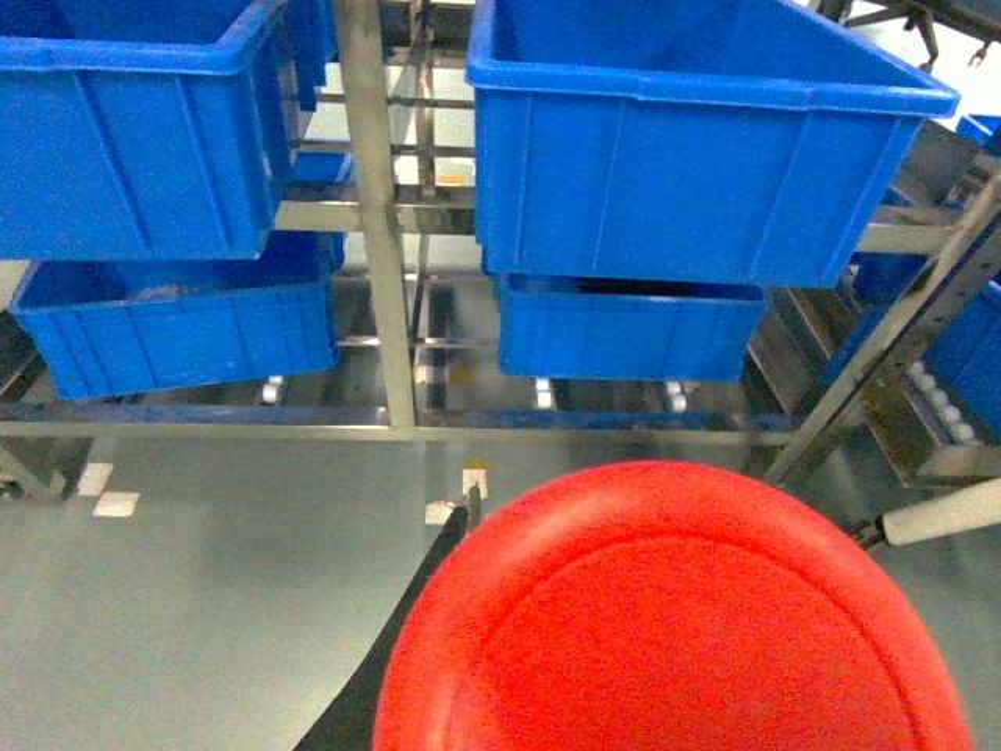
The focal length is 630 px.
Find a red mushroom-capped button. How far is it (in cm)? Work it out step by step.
Location: (671, 628)
Edges: (415, 605), (911, 605)
Apparent span = 911 - 415 = 496 px
Actual span: about 7.2 cm
Distance from the camera = focal length * actual span / apparent span = 630 * 7.2 / 496 = 9.1 cm
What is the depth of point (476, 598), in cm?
9.0
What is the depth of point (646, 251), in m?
0.537
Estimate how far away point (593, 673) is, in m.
0.087
